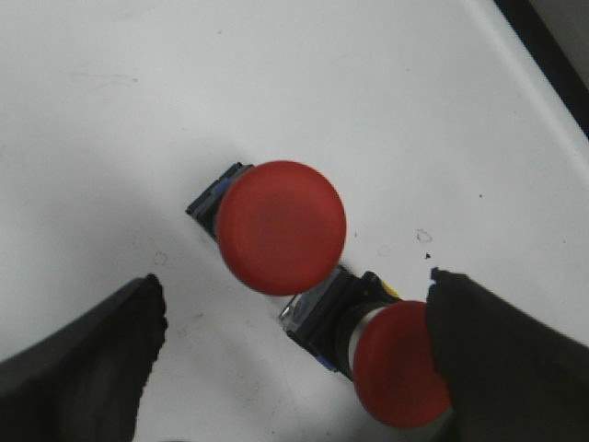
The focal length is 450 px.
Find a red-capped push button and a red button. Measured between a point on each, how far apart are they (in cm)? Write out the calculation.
Red-capped push button: pixel (401, 390), depth ≈ 13.9 cm
Red button: pixel (281, 220), depth ≈ 12.8 cm
Offset across the image ≈ 6.4 cm
Depth offset = 13.9 - 12.8 = 1.1 cm
Distance = √(offset across the image² + depth offset²) = √(6.4² + 1.1²) = 6.5 cm
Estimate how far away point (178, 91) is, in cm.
19.3
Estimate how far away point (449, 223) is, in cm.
23.6
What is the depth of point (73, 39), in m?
0.18
